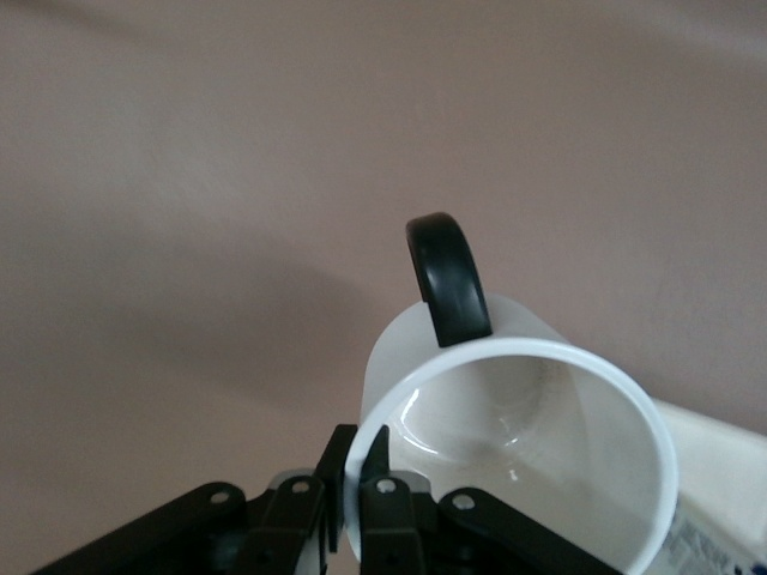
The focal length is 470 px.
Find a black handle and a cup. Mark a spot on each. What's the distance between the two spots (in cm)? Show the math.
Black handle: at (444, 262), depth: about 12.9 cm
Cup: at (494, 406), depth: about 20.1 cm
Difference across the image: about 6.5 cm
Depth difference = 20.1 - 12.9 = 7.2 cm
Total distance = sqrt(difference across the image^2 + depth difference^2) = sqrt(6.5^2 + 7.2^2) = 9.7 cm
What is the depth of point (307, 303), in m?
0.39
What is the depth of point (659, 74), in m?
0.38
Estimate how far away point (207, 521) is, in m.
0.10
